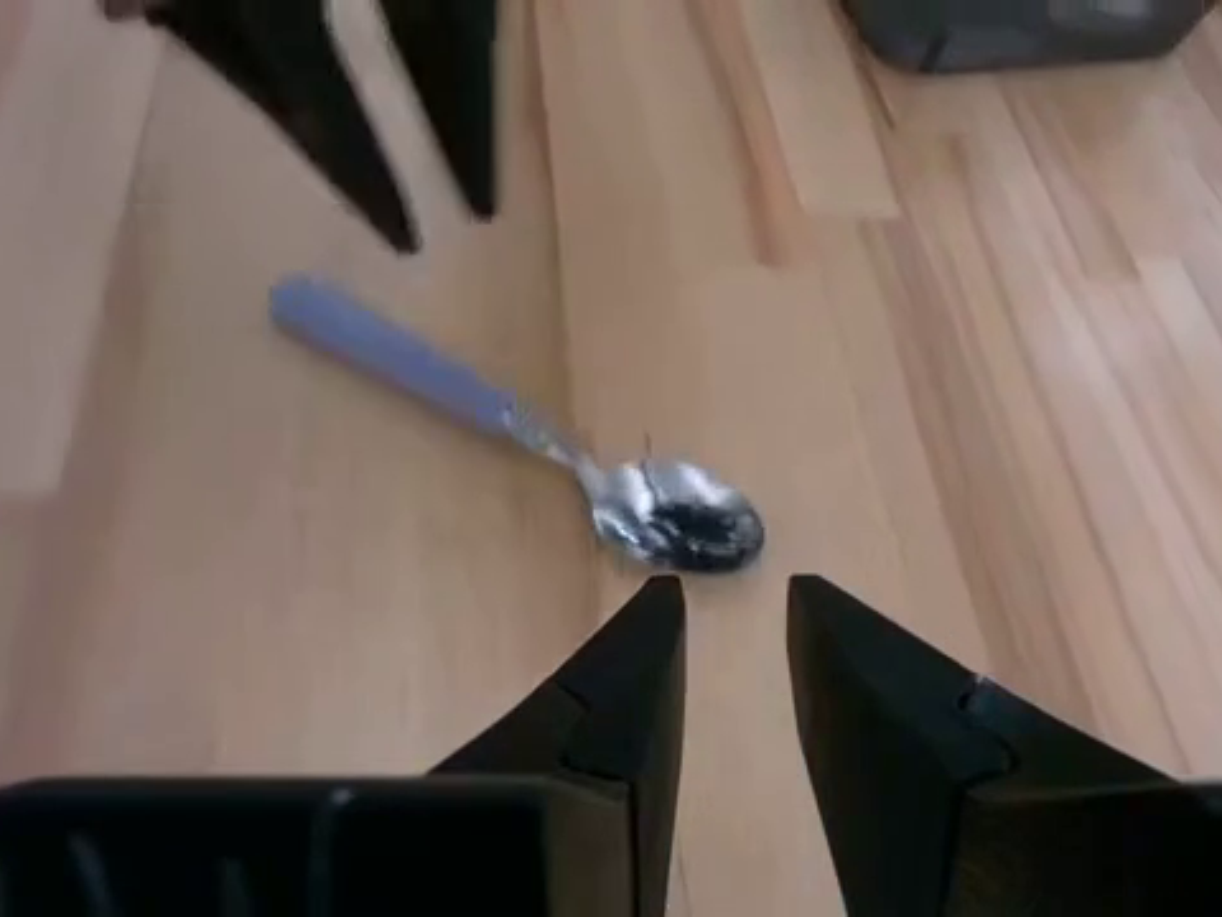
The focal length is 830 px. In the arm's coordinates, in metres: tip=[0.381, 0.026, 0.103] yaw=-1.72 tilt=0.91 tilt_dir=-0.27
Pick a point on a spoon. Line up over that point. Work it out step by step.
Spoon: at (670, 518)
Where the gripper would land: (638, 773)
Error right in the image ~ 0.007 m
Error up in the image ~ 0.070 m
Image right, in the arm's axes = (cos(yaw), sin(yaw)) = (cos(-1.72), sin(-1.72)) = (-0.149, -0.989)
Image up, in the arm's axes = (-sin(yaw), cos(yaw)) = (0.989, -0.149)
Move = error right * image right + error up * image up = 0.007 * (-0.149, -0.989) + 0.070 * (0.989, -0.149) = (0.068, -0.017) m
New position = tip + move = (0.381, 0.026) + (0.068, -0.017) = (0.449, 0.009) m
Distance to move = sqrt(0.068**2 + (-0.017)**2) = 0.070 m
Lined up already (within 0.02 m)? 0.070 >= 0.02, so no
